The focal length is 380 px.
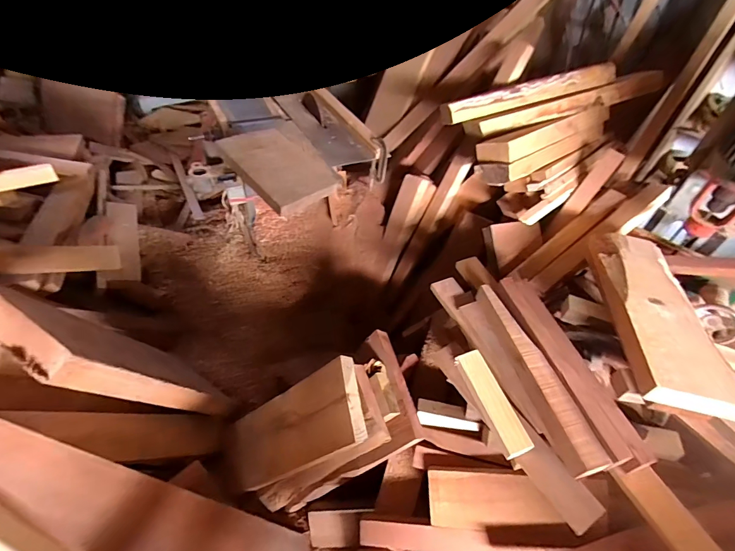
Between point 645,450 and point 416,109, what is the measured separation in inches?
53.30

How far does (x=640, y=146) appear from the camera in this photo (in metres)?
1.264

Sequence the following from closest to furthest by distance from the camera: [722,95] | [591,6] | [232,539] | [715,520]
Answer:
[232,539] < [715,520] < [722,95] < [591,6]

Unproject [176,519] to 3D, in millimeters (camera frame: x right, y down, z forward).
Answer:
(-432, 552, 862)

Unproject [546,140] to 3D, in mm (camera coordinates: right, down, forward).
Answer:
(492, -372, 1053)

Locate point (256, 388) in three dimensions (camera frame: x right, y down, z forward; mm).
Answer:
(-403, 408, 1380)

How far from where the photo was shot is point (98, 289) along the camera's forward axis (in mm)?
1272

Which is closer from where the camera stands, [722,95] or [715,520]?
[715,520]

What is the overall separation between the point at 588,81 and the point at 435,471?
117.0 cm

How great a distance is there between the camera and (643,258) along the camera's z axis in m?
0.906

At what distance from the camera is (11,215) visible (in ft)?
4.411

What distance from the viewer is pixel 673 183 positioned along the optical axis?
125.3 cm

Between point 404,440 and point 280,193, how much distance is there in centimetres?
74.1

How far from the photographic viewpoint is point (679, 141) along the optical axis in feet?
4.366

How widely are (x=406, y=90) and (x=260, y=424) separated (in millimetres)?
1403

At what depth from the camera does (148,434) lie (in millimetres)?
1058

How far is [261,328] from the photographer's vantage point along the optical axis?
1.490 metres

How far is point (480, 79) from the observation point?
1386 mm

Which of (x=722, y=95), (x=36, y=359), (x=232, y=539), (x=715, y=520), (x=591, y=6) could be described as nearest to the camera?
(x=36, y=359)

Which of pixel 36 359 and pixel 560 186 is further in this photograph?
pixel 560 186

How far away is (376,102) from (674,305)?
53.88 inches

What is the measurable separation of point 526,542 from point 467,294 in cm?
56.1
